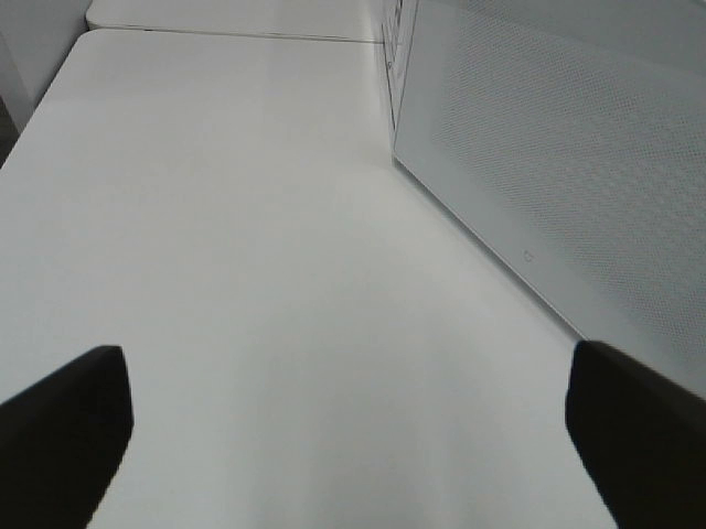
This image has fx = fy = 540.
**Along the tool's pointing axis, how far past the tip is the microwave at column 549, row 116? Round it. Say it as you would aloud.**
twenty-five centimetres

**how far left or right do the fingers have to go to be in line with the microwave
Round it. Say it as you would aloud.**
thirteen centimetres to the right

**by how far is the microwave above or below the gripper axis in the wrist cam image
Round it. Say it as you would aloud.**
two centimetres up

